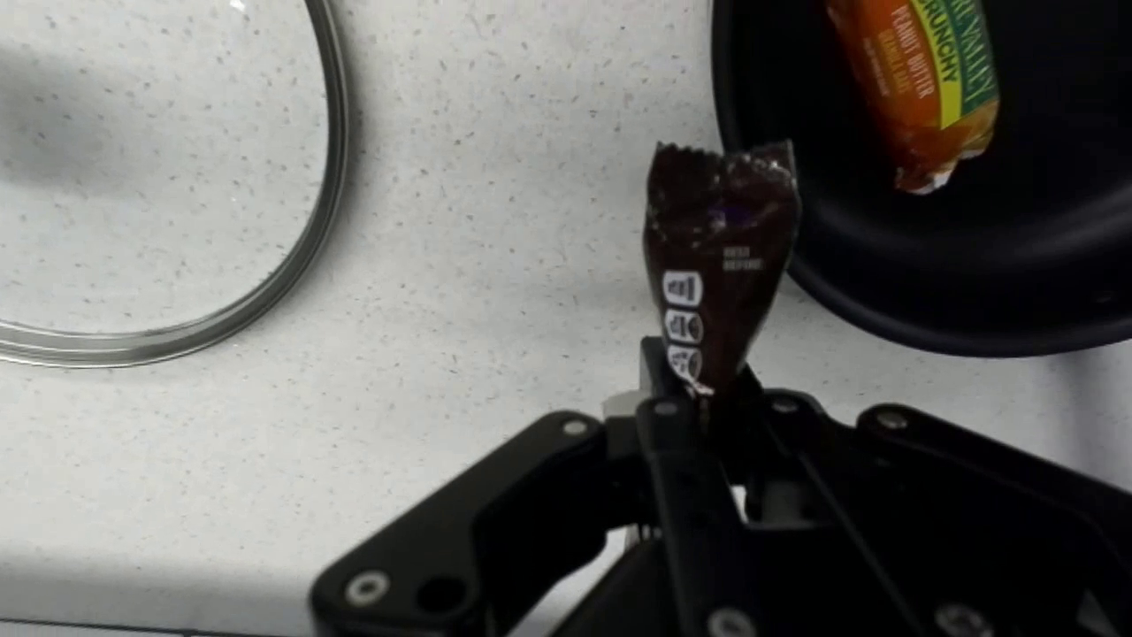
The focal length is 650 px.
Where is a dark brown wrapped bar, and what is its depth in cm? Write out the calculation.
Pixel: (720, 231)
Edge pixels: (720, 154), (725, 391)
Size in pixels = sqrt((725 - 720)^2 + (391 - 154)^2) = 237 px
Physical size: about 5.0 cm
Distance = focal length * physical size / size in pixels = 650 * 5.0 / 237 = 13.7 cm
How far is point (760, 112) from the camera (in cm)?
25.2
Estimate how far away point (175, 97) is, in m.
0.254
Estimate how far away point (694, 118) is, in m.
0.267
